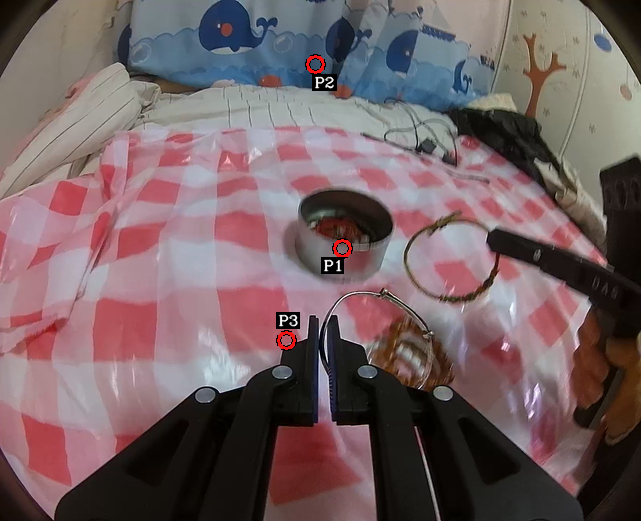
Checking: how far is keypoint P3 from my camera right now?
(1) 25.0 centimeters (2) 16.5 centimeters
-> (2)
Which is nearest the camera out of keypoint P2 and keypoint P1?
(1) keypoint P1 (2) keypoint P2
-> (1)
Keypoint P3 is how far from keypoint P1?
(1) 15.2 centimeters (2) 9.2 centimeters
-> (2)
